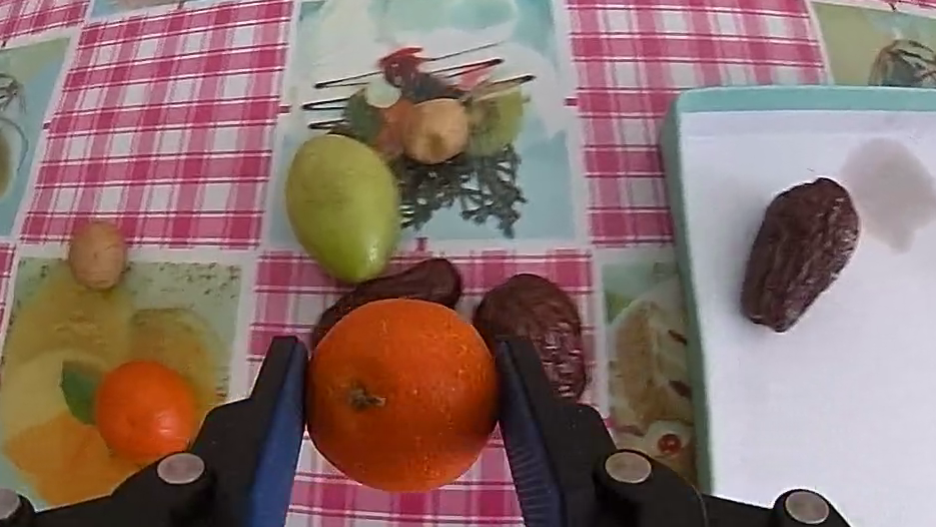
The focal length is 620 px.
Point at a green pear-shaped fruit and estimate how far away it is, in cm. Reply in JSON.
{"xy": [344, 206], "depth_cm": 19.6}
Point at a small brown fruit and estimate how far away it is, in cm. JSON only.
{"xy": [99, 254], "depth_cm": 21.6}
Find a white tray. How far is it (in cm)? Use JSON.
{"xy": [900, 410], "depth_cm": 16.5}
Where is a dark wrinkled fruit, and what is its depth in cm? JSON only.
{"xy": [800, 254], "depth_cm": 17.3}
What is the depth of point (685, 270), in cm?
18.4
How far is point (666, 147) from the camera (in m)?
0.212
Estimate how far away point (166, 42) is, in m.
0.280
